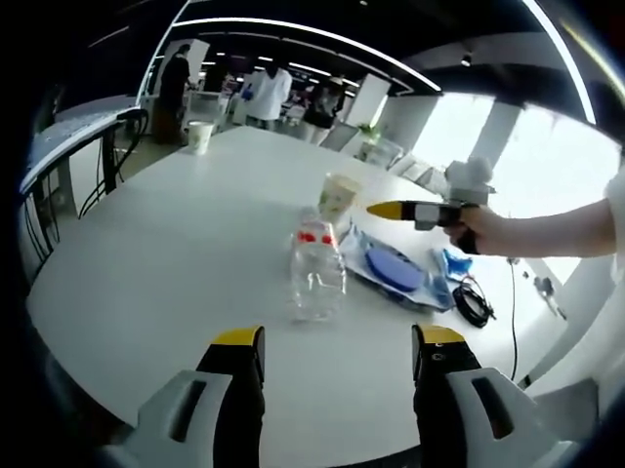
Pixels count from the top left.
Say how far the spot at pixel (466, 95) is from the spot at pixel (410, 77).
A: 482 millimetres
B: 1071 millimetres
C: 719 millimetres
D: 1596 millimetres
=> D
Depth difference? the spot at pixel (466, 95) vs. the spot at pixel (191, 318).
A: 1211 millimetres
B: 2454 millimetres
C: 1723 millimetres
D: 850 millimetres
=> B
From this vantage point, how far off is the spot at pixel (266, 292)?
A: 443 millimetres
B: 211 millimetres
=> B
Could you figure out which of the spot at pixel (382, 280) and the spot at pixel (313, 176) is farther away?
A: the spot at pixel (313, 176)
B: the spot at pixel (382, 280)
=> A
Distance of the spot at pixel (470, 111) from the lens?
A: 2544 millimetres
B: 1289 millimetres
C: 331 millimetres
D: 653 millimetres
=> A
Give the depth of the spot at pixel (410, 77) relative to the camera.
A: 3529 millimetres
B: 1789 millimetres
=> A
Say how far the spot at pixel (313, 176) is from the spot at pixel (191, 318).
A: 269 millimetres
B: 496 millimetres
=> B
